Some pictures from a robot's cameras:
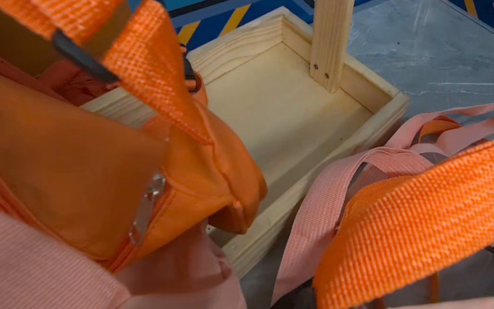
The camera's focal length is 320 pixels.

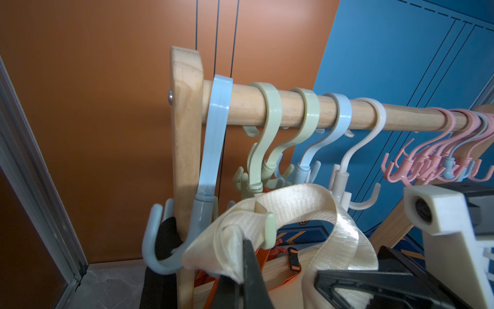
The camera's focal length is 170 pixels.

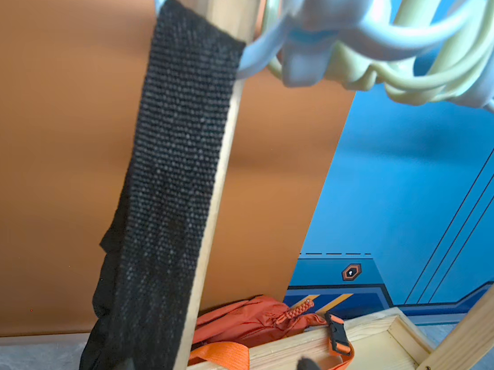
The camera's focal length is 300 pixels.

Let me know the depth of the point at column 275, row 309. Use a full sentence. The point at column 275, row 309 has a depth from the camera of 57.8 centimetres.
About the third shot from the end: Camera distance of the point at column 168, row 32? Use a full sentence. The camera depth at the point at column 168, row 32 is 10.6 centimetres.
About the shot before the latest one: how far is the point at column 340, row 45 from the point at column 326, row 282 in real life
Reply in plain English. Straight-line distance, the point at column 326, row 282 to the point at column 340, row 45: 42.7 centimetres.
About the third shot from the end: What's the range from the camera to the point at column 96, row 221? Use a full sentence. Measured from the camera, the point at column 96, row 221 is 24.3 centimetres away.
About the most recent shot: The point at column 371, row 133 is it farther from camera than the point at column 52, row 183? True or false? True.
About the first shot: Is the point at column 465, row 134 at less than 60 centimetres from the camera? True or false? True.
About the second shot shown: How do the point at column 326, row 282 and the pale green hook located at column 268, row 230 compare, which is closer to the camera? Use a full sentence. The point at column 326, row 282 and the pale green hook located at column 268, row 230 differ in depth, and the closer of them is the pale green hook located at column 268, row 230.
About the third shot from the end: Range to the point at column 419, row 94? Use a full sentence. The point at column 419, row 94 sits 41.5 centimetres from the camera.
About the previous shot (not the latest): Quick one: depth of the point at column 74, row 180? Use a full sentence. The distance between the camera and the point at column 74, row 180 comes out to 41.3 centimetres.
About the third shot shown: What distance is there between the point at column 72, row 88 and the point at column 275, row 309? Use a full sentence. The straight-line distance between the point at column 72, row 88 and the point at column 275, row 309 is 48.6 centimetres.
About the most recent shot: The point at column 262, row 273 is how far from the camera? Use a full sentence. The estimated depth of the point at column 262, row 273 from the camera is 56.0 centimetres.
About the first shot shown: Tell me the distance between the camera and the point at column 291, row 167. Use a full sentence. From the lens, the point at column 291, row 167 is about 37.2 centimetres away.
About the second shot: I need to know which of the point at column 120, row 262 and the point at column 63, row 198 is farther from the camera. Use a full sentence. Checking the point at column 120, row 262 against the point at column 63, row 198, the farther from the camera turns out to be the point at column 120, row 262.
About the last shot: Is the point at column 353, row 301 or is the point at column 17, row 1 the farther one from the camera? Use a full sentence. Measured from the camera, the farther of the point at column 353, row 301 and the point at column 17, row 1 is the point at column 353, row 301.
